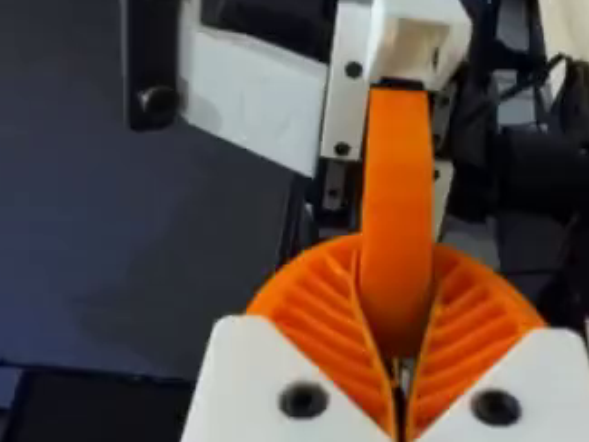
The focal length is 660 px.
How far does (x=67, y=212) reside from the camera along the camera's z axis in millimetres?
2465

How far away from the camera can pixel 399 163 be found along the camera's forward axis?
148 mm

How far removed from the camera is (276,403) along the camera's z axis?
0.114m

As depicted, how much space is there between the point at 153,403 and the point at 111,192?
924mm

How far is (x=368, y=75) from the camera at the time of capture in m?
0.292

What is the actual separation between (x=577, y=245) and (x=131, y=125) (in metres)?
0.298

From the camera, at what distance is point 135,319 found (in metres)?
2.299

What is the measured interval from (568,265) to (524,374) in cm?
36.3

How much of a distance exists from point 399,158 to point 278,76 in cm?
21.0

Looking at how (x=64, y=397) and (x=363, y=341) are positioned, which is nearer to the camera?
(x=363, y=341)

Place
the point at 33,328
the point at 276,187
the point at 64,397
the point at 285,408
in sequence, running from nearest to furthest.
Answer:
the point at 285,408 < the point at 64,397 < the point at 33,328 < the point at 276,187

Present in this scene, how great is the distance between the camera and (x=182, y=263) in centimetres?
239.4

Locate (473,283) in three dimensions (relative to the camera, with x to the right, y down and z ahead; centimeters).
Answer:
(4.0, 1.4, 14.5)

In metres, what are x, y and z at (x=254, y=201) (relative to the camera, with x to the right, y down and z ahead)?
(-0.143, -0.071, 2.513)

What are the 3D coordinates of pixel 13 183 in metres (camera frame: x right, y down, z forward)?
(-0.983, -0.132, 2.507)

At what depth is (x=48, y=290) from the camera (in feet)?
7.667

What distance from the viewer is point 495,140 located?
1.431 feet

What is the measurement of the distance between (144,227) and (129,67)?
2.121m

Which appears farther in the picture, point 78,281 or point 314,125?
point 78,281

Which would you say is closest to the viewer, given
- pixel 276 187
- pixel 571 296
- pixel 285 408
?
pixel 285 408

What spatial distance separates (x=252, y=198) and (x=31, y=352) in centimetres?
88.6

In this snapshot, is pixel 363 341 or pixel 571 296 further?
pixel 571 296

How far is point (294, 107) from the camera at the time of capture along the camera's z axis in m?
0.349
